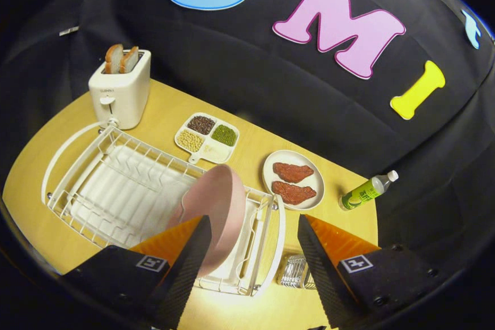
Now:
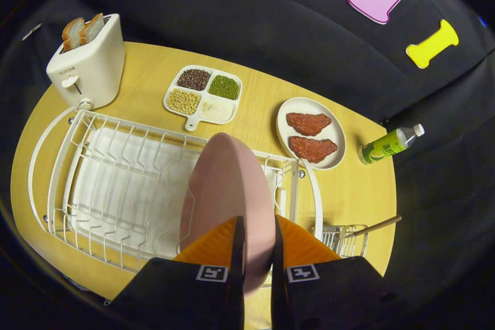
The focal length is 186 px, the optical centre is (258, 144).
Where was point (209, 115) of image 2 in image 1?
[209, 155]
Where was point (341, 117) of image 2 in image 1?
[325, 169]
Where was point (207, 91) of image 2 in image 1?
[210, 136]
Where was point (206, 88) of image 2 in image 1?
[210, 133]
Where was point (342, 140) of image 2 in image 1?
[322, 188]
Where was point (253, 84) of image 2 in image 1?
[249, 136]
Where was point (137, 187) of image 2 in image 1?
[139, 197]
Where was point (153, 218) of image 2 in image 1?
[145, 223]
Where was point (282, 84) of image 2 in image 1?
[275, 138]
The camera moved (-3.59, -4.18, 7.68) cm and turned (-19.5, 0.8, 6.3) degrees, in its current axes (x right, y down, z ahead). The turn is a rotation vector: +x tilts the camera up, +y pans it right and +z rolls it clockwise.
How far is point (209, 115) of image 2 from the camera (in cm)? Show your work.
Match in image 1: (209, 155)
Lens distortion: too large to triangulate
Estimated depth ≈ 35.7 cm
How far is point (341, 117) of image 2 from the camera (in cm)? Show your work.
Match in image 1: (325, 169)
Lens distortion: too large to triangulate
Estimated depth ≈ 52.5 cm
